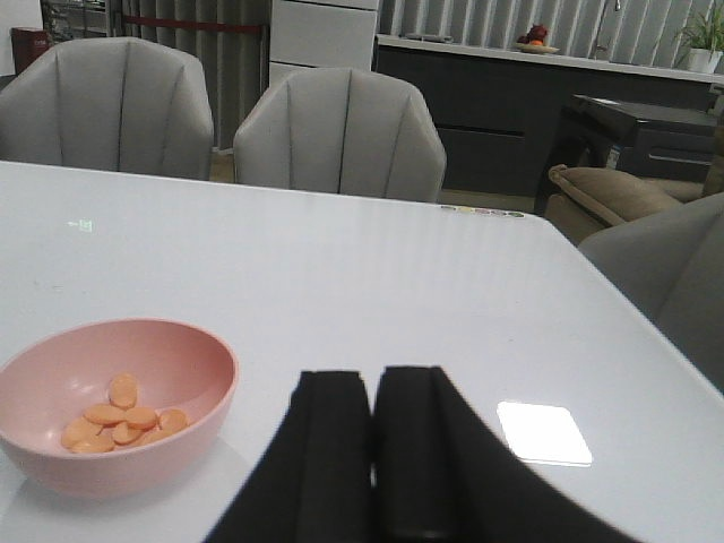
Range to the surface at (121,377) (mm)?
390
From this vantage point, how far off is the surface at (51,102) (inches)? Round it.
50
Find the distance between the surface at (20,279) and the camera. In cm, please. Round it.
54
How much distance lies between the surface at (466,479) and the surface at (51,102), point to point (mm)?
1440
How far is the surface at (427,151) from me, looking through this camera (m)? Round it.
1.23
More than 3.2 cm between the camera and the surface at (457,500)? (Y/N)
Y
